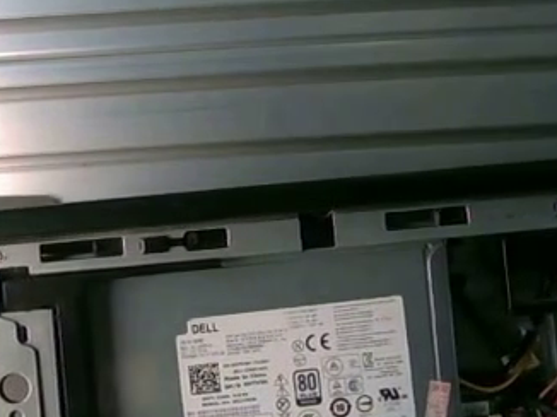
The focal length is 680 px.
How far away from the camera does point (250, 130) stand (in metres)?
0.391

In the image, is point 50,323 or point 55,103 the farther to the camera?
point 55,103

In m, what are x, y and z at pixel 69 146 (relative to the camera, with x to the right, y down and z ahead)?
(-0.120, -0.036, 0.384)

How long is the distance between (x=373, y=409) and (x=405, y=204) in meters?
0.069

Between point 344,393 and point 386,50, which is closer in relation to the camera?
point 344,393

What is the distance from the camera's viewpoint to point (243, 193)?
21.8 cm

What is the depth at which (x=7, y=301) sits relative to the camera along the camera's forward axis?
0.208 m

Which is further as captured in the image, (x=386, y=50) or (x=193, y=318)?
(x=386, y=50)

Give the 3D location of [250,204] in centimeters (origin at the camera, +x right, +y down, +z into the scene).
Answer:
(-0.9, -0.1, 21.8)

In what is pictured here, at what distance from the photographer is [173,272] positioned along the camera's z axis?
224 millimetres

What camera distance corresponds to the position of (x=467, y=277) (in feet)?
1.261

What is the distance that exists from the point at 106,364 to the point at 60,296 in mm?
28

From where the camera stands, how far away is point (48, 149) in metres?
0.383

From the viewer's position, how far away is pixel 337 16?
15.74 inches

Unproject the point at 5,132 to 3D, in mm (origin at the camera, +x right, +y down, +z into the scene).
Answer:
(-157, -44, 382)

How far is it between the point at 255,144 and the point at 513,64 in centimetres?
15.7

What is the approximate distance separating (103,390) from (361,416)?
87mm

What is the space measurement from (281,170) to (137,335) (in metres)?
0.187

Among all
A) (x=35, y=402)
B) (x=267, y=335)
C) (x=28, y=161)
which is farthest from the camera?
(x=28, y=161)

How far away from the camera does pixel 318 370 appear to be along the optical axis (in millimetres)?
225

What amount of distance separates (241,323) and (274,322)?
11mm

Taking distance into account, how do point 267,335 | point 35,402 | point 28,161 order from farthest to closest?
1. point 28,161
2. point 267,335
3. point 35,402

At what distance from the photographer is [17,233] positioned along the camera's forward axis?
0.212m
